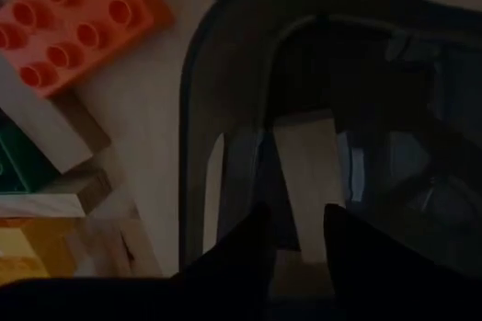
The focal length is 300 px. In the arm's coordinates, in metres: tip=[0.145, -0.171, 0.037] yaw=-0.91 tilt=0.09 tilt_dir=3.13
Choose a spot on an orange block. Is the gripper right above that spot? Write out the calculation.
Orange block: at (56, 37)
Spot straight below the gripper: (300, 177)
Error right in the image ~ -0.096 m
Error up in the image ~ 0.062 m
Image right, in the arm's axes = (cos(yaw), sin(yaw)) = (cos(-0.91), sin(-0.91)) = (0.614, -0.790)
Image up, in the arm's axes = (-sin(yaw), cos(yaw)) = (0.790, 0.614)
Move = error right * image right + error up * image up = -0.096 * (0.614, -0.790) + 0.062 * (0.790, 0.614) = (-0.010, 0.114) m
New position = tip + move = (0.145, -0.171) + (-0.010, 0.114) = (0.135, -0.057) m
Distance to move = sqrt((-0.010)**2 + 0.114**2) = 0.114 m
Lined up (within 0.02 m)? 0.114 >= 0.02, so no
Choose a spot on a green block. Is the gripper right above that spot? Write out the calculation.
Green block: at (16, 169)
Spot straight below the gripper: (300, 177)
Error right in the image ~ -0.135 m
Error up in the image ~ 0.005 m
Image right, in the arm's axes = (cos(yaw), sin(yaw)) = (cos(-0.91), sin(-0.91)) = (0.614, -0.790)
Image up, in the arm's axes = (-sin(yaw), cos(yaw)) = (0.790, 0.614)
Move = error right * image right + error up * image up = -0.135 * (0.614, -0.790) + 0.005 * (0.790, 0.614) = (-0.079, 0.110) m
New position = tip + move = (0.145, -0.171) + (-0.079, 0.110) = (0.066, -0.061) m
Distance to move = sqrt((-0.079)**2 + 0.110**2) = 0.135 m
Lined up (within 0.02 m)? 0.135 >= 0.02, so no
